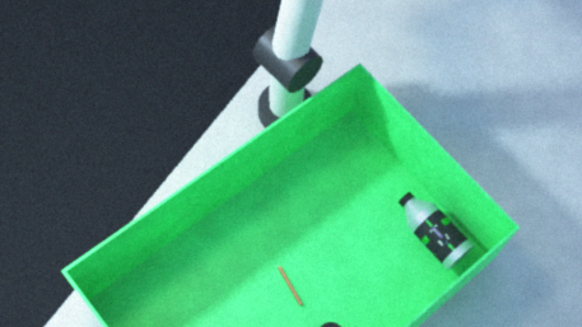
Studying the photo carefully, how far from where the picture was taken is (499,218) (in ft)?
4.247

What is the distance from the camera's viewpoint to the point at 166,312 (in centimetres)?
136.7

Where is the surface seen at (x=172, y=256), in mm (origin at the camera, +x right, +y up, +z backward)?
(-205, -162, -1408)

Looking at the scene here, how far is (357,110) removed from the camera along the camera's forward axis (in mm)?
1511

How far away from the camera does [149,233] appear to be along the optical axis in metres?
1.328

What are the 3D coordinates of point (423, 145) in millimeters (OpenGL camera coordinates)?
(233, 31, -1368)

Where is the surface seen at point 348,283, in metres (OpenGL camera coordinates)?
(0.102, -0.211, -1.394)

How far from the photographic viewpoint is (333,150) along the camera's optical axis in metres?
1.502

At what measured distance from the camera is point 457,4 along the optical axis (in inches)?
65.28

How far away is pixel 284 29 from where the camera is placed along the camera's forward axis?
126.2cm

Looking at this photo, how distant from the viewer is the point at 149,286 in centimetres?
138.5

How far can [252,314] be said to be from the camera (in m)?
1.367
